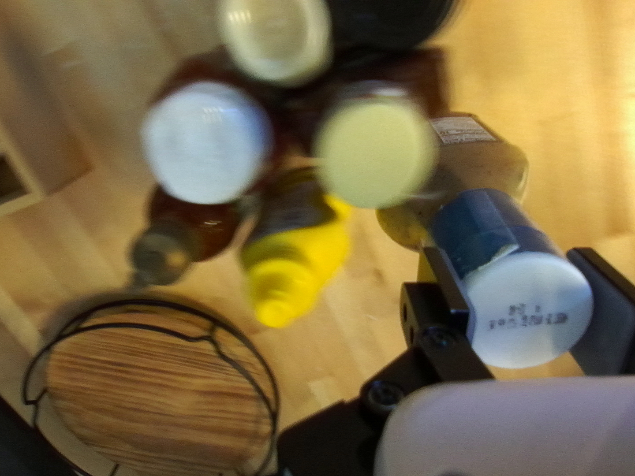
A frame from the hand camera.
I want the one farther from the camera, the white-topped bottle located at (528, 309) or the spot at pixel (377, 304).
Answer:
Probably the spot at pixel (377, 304).
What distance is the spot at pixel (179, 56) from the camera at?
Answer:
Its depth is about 33.0 centimetres.
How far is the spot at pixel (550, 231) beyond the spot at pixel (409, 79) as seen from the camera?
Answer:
It's 16.3 centimetres deeper.
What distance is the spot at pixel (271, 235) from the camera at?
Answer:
About 26.5 centimetres.
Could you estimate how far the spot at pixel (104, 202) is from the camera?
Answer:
It's roughly 38.8 centimetres from the lens.
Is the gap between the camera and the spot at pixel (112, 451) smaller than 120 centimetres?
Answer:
Yes.
